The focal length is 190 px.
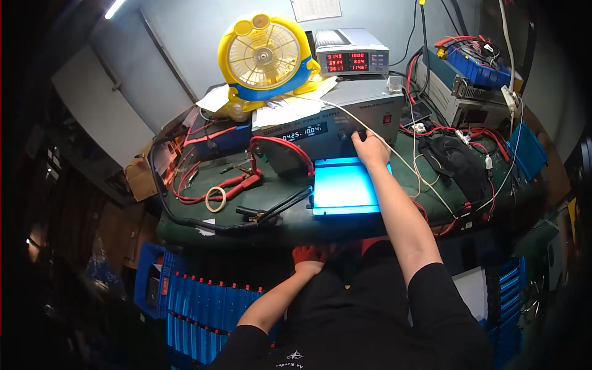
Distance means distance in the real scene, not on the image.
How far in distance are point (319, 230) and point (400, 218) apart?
27.2 cm

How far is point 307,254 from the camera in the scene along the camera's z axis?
0.65 m

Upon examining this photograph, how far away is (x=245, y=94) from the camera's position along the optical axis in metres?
0.47

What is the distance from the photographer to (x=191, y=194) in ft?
2.26

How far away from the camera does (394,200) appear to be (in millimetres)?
381

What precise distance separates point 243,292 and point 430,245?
2.444 feet

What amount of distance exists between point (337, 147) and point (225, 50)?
16.52 inches

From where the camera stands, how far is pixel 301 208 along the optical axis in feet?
1.80

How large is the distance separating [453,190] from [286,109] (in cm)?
56.3

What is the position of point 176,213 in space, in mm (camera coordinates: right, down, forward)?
(-543, 115, 664)

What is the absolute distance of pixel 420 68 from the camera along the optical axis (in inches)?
27.10

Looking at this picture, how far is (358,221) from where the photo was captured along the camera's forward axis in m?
0.53

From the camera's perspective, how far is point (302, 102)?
0.47 meters

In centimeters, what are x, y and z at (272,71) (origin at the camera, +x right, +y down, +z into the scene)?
(-10.3, -35.9, 50.7)

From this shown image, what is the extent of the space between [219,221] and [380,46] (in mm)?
761

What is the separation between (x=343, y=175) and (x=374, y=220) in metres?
0.17

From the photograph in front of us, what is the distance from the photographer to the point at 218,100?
0.59 metres

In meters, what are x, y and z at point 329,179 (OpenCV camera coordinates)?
(0.068, -0.019, 0.527)
